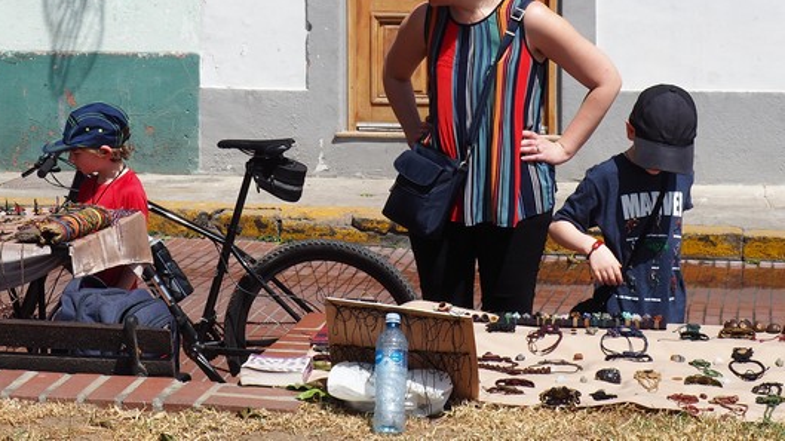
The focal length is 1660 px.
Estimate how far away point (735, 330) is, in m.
5.02
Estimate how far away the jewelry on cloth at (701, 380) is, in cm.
470.7
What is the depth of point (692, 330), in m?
4.92
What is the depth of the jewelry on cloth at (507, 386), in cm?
481.2
